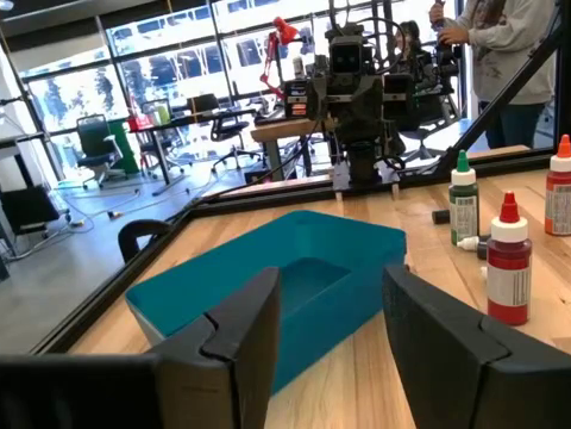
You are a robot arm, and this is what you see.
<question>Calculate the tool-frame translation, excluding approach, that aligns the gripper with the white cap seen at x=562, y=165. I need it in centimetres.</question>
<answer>Right: 29.1 cm, down: 3.7 cm.</answer>
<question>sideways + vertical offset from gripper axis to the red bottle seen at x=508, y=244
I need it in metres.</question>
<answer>Right: 0.161 m, down: 0.072 m.</answer>
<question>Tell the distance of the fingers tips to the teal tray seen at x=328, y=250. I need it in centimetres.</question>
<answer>38.8 cm.</answer>
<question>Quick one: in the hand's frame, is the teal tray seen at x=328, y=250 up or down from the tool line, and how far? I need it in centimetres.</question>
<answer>Down: 15.3 cm.</answer>
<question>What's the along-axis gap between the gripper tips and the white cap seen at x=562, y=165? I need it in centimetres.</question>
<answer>33.7 cm.</answer>
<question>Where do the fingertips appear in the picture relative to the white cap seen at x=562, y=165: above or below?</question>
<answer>Below.</answer>
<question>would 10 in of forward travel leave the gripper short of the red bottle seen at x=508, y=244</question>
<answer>No.</answer>
